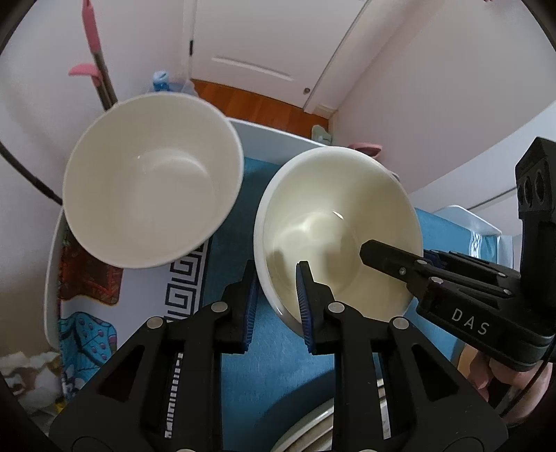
Judging by eye, the point at <107, 174> is 4.7 inches from the camera.
Looking at the point at <252, 42> and the point at <191, 208>, the camera sits closer to the point at <191, 208>.
The point at <118, 91> is at a depth of 18.8 inches.
The point at <289, 382> lies at roughly 5.1 inches from the camera.
The point at <307, 115> appears at a camera distance of 51.0 inches.
The estimated depth of the point at <216, 139> from the camera is 5.2 inches.
